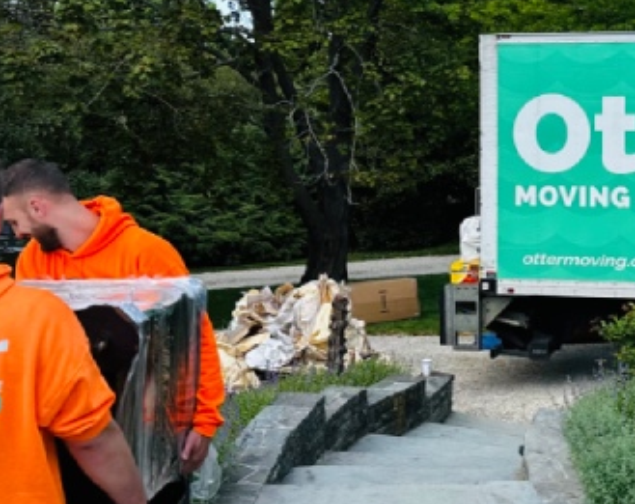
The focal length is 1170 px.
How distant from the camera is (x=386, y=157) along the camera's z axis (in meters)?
18.6

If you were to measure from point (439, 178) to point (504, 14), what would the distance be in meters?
13.9

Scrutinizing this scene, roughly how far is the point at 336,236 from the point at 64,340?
17.3 m

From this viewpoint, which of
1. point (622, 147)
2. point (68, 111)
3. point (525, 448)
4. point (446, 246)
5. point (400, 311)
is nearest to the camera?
point (525, 448)

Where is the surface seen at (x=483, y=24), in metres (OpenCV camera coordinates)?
(2.83, -3.87, 19.88)

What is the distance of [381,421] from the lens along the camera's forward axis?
9753 millimetres

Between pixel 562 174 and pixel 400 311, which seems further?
pixel 400 311

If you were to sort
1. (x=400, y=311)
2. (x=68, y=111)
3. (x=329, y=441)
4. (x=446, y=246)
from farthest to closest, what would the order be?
(x=446, y=246), (x=400, y=311), (x=68, y=111), (x=329, y=441)

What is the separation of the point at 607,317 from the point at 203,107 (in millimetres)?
7919

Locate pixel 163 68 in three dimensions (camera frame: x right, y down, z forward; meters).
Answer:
(-2.04, -2.44, 15.96)

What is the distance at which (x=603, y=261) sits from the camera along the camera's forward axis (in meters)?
12.0

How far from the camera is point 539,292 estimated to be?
482 inches

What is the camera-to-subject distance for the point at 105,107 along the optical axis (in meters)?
17.3

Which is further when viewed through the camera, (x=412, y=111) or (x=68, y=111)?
(x=412, y=111)

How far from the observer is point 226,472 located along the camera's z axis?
6.01m

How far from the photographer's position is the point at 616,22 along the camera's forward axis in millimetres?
19367

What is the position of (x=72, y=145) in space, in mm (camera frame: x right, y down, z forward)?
(-3671, -1588, 18068)

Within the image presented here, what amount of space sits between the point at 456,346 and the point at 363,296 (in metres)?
6.21

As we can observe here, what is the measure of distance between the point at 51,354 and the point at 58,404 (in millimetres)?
103

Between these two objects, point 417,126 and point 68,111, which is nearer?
point 68,111

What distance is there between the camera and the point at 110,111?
57.5 feet

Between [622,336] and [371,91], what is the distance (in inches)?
446

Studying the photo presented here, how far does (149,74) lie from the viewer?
15.8m
